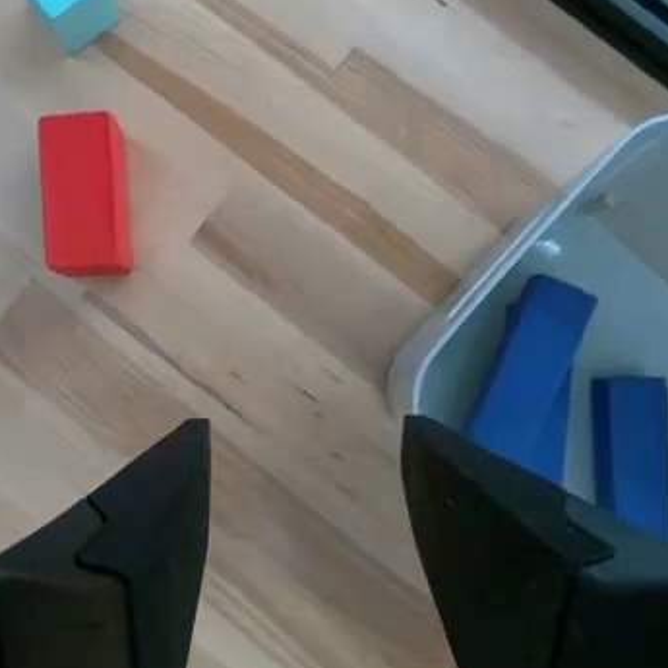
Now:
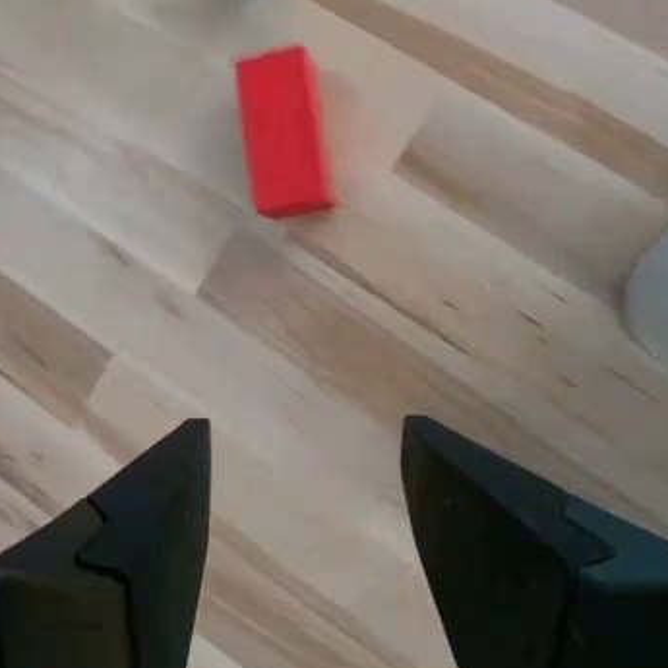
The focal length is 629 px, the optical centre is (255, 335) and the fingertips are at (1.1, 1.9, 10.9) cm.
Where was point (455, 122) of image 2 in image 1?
[253, 206]
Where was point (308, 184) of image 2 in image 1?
[106, 247]
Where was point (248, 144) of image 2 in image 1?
[47, 200]
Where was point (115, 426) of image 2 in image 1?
out of view
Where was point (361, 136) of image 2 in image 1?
[162, 207]
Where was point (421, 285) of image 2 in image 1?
[210, 355]
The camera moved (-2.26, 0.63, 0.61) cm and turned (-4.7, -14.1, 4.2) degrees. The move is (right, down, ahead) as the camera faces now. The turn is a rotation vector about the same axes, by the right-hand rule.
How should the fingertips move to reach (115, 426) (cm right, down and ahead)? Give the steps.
In image 1: out of view, so can't triangulate
Estimated depth ≈ 30.0 cm
Right of the camera = (x - centre x) * depth / focal length = (115 - 255) * 30.0 / 629 = -6.7 cm
Down from the camera = (y - centre y) * depth / focal length = (426 - 335) * 30.0 / 629 = 4.3 cm
From the fingertips = (right, down, depth) - fingertips = (-6.7, 4.3, 30.0) - (1.1, 1.9, 10.9) = (-7.8, 2.4, 19.1) cm
If I closed now, would that point be between the fingertips? no
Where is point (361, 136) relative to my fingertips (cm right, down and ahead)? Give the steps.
In image 1: (162, 207)
Lens distortion: small
With the camera's turn undone = (162, 207) rotated by (4.7, 14.1, -4.2) degrees = (306, 155)
Parallax in x = 306 - 361 = -55 px
Pixels from centre = 306 - 255 = 51 px
Depth = (focal length * move right - pixels from centre * move ahead) / parallax = (629 * (-2.26) - 51 * 0.61) / (-55) = (-1421.54 - 31.11) / (-55) = -1452.65 / (-55) = 26.4 cm
Right of the camera = (x - centre x) * depth / focal length = (361 - 255) * 26.4 / 629 = 4.4 cm
Down from the camera = (y - centre y) * depth / focal length = (136 - 335) * 26.4 / 629 = -8.4 cm
From the fingertips = (right, down, depth) - fingertips = (4.4, -8.4, 26.4) - (1.1, 1.9, 10.9) = (3.3, -10.3, 15.5) cm
If I closed now, would that point be between the fingertips? no
